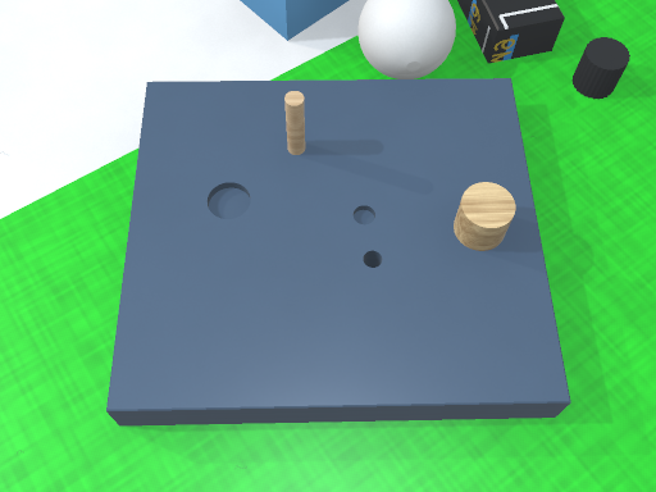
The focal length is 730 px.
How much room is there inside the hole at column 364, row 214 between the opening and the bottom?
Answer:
0.003 meters.
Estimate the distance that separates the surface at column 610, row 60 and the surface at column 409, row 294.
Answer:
0.144 meters.
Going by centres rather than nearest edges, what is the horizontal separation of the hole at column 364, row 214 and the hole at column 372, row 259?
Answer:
0.019 meters.
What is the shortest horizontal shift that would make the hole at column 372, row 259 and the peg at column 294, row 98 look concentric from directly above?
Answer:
0.057 meters.
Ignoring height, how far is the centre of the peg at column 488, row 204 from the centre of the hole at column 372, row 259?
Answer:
0.042 meters.
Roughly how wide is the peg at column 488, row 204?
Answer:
0.019 meters.
